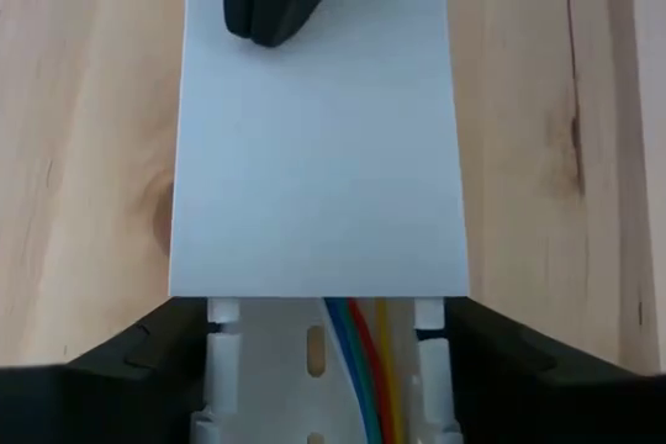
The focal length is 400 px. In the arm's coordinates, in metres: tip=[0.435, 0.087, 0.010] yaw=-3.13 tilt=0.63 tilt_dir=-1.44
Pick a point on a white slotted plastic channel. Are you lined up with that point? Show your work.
White slotted plastic channel: pixel (280, 382)
Spot straight below the gripper: (320, 295)
Gap right in the image ≈ -0.011 m
Gap up in the image ≈ -0.023 m
Image right, in the arm's axes = (cos(yaw), sin(yaw)) = (cos(-3.13), sin(-3.13)) = (-1.000, -0.012)
Image up, in the arm's axes = (-sin(yaw), cos(yaw)) = (0.012, -1.000)
Move = gap right * image right + gap up * image up = -0.011 * (-1.000, -0.012) + (-0.023) * (0.012, -1.000) = (0.011, 0.023) m
New position = tip + move = (0.435, 0.087) + (0.011, 0.023) = (0.446, 0.110) m
Distance to move = sqrt(0.011^2 + 0.023^2) = 0.025 m
Lined up (within 0.02 m)? 0.025 >= 0.02, so no
